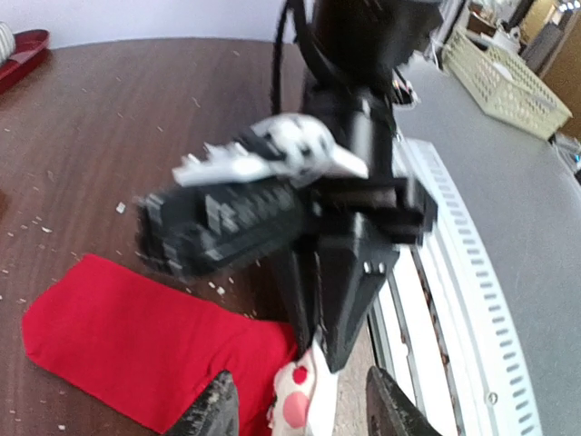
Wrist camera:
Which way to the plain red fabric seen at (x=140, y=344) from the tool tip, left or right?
left
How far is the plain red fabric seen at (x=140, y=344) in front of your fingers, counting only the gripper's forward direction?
0.047 m
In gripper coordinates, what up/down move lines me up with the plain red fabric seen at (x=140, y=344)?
down by 0.042 m
